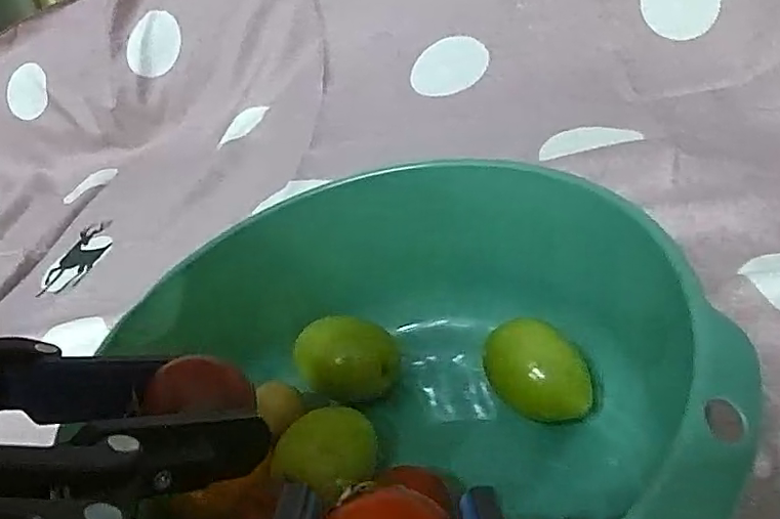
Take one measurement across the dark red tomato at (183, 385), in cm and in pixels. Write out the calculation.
True span ≈ 3.0 cm
Edge pixels: (146, 386), (252, 384)
Apparent span = √((252 - 146)² + (386 - 384)²) = 106 px
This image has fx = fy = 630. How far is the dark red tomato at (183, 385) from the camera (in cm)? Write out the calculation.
Distance = focal length × true span / apparent span = 630 × 3.0 / 106 = 17.8 cm
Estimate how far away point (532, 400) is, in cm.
22.3
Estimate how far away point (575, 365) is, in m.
0.217
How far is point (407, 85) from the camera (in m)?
0.498
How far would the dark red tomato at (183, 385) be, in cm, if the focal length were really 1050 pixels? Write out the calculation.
Distance = focal length × true span / apparent span = 1050 × 3.0 / 106 = 29.7 cm
